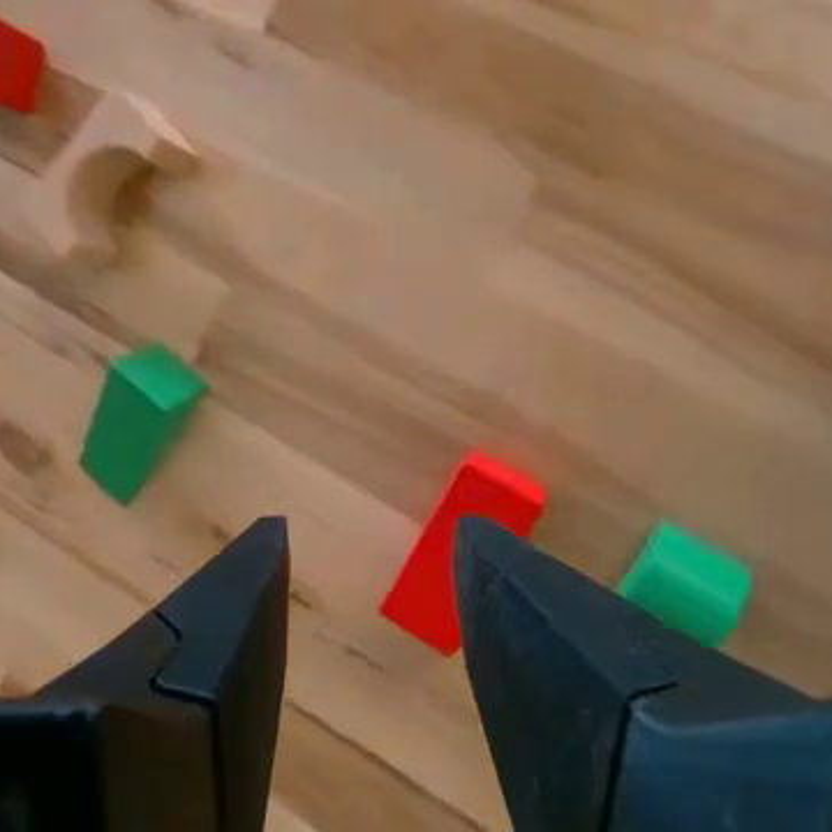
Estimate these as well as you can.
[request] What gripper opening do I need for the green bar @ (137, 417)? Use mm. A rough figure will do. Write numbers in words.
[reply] thirty-four millimetres
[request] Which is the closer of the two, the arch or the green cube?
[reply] the green cube
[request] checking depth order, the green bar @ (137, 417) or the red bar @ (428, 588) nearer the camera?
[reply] the red bar
